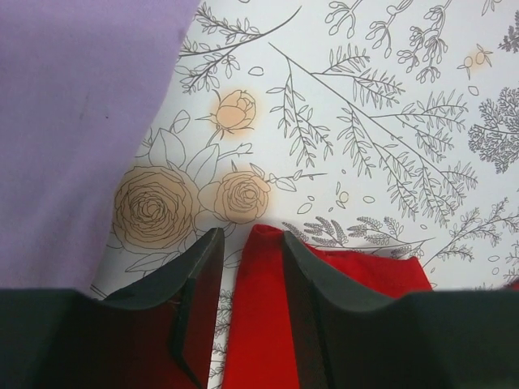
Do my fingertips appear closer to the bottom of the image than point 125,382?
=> No.
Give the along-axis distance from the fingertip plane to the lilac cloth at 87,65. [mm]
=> About 16mm.
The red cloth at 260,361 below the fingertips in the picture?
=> Yes.
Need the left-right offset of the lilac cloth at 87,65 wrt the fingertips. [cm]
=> 5.3cm left.
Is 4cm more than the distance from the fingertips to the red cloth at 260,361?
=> No.
